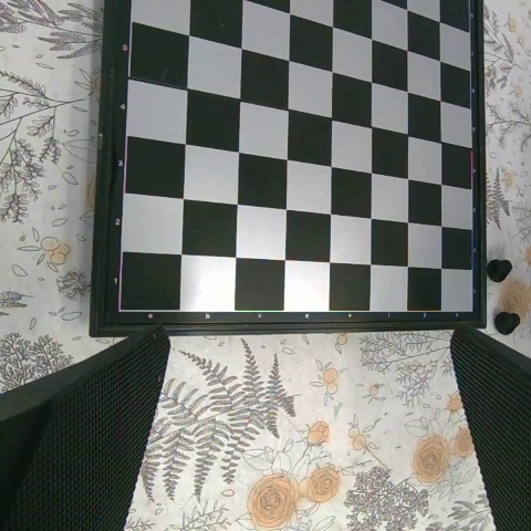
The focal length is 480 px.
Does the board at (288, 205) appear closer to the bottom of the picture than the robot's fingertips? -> No.
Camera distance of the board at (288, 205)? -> About 33.5 centimetres.
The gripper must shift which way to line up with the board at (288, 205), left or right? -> Left.
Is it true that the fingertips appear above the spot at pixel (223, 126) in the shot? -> No.
